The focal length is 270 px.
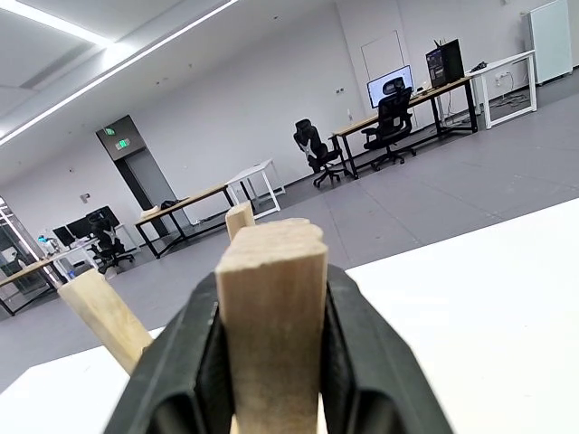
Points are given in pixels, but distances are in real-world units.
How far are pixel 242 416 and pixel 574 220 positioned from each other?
0.526m

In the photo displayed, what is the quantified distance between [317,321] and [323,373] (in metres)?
0.015

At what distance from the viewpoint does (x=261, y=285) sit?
62mm

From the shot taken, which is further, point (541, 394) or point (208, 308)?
point (541, 394)

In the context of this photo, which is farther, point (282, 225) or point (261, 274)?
point (282, 225)

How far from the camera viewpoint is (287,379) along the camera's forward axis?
2.72 inches

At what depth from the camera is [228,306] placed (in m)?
0.063

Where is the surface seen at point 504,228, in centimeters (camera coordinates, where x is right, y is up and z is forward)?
(33.9, 1.8, 42.7)

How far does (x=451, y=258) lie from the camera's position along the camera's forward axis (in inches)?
16.53

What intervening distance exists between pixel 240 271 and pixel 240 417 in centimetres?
4.1

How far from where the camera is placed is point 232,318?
0.064 meters

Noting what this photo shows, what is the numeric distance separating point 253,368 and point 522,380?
0.983 feet

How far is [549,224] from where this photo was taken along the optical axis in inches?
15.51

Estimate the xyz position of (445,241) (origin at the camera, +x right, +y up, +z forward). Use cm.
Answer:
(26.6, -0.4, 45.7)

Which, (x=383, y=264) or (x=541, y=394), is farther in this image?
(x=383, y=264)

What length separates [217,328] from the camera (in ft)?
0.205

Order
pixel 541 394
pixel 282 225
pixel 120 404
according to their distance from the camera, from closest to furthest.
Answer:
pixel 120 404
pixel 282 225
pixel 541 394

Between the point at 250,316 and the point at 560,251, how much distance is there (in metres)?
0.458

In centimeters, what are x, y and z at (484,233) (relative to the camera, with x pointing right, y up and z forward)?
(31.4, 1.0, 43.5)

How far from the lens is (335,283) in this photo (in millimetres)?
73

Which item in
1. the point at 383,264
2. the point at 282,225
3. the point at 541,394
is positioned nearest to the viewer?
the point at 282,225

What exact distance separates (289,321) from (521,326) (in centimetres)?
34.0

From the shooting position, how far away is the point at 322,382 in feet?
0.230
